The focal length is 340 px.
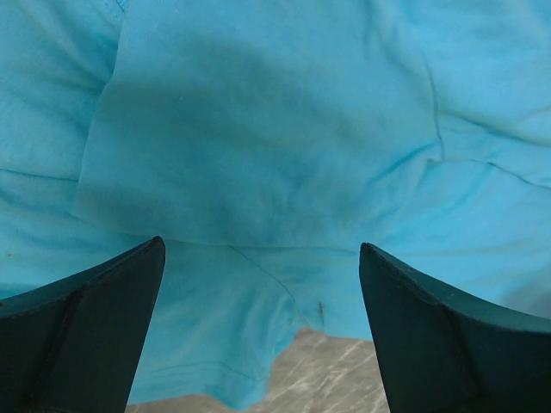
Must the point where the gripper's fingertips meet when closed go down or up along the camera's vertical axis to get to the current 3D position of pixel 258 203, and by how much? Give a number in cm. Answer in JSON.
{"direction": "up", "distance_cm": 2.0}

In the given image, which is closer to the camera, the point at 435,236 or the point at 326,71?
the point at 326,71

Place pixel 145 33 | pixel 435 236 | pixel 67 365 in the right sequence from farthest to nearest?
1. pixel 435 236
2. pixel 145 33
3. pixel 67 365

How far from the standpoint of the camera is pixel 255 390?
258 millimetres

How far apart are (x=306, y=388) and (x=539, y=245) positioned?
0.25m

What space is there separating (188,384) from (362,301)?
0.452ft

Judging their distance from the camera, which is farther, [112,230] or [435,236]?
[435,236]

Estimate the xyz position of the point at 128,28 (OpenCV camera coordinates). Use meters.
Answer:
(-0.056, -0.069, 0.128)

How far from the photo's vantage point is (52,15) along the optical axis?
0.12 meters

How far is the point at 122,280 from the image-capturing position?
4.31 inches

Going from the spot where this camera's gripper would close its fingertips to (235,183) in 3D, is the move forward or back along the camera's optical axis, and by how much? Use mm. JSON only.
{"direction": "forward", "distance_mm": 24}

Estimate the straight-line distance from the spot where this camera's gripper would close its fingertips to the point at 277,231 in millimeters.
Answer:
48

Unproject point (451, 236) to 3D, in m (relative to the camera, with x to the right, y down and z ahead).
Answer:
(0.136, 0.021, 0.257)

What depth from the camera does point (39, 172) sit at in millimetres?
140

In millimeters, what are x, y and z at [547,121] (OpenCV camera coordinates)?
(194, -62, 237)

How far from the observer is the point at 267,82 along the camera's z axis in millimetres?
156

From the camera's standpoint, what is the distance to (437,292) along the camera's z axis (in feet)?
0.29

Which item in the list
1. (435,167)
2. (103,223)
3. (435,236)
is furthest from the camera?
(435,236)

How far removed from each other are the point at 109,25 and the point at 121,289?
3.84 inches

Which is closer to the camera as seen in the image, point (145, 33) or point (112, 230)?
point (145, 33)

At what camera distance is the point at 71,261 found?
16.2cm

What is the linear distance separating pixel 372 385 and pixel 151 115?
0.31 m

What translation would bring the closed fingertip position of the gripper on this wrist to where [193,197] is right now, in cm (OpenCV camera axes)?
(-3.4, -2.3, 1.9)

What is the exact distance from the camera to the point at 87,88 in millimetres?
132

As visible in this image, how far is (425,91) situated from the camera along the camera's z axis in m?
0.19

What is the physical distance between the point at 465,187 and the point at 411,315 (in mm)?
180

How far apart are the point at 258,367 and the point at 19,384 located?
202 mm
